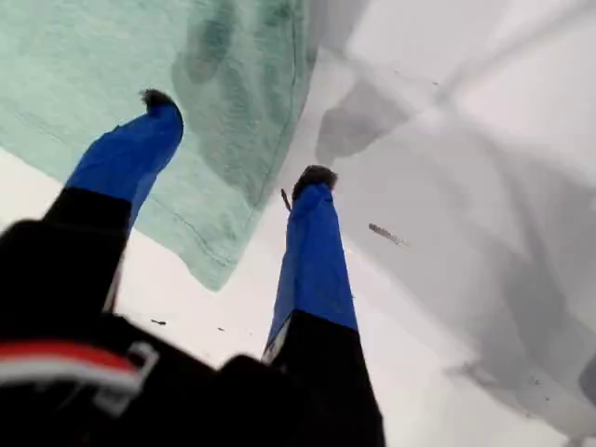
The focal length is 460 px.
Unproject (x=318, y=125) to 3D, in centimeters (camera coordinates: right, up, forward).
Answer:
(0.8, 3.5, 16.4)

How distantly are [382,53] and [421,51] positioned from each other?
12 mm

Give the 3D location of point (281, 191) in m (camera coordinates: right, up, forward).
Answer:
(-0.006, 0.013, 0.188)

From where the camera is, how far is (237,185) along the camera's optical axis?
0.20 meters

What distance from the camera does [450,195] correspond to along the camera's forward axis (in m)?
0.16

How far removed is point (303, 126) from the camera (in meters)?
0.17

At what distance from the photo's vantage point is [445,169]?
0.15m

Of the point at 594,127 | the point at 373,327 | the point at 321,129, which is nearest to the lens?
the point at 594,127

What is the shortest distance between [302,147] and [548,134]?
0.264ft

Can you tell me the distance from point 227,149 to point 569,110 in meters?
0.12

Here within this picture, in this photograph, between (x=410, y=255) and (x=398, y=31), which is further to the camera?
(x=410, y=255)

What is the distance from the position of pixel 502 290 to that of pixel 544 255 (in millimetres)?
22

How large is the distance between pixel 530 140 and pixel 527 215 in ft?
0.09

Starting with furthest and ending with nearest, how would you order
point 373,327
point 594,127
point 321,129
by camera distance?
point 373,327 → point 321,129 → point 594,127

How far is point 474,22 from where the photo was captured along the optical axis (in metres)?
0.13

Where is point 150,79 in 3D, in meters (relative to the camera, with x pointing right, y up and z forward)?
(-0.057, 0.057, 0.182)

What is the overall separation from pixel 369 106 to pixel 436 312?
0.09 meters

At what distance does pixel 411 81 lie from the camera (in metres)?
0.14

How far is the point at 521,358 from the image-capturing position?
0.19 metres

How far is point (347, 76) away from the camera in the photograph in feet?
0.49

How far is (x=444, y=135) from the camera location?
5.83 inches

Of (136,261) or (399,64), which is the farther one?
(136,261)
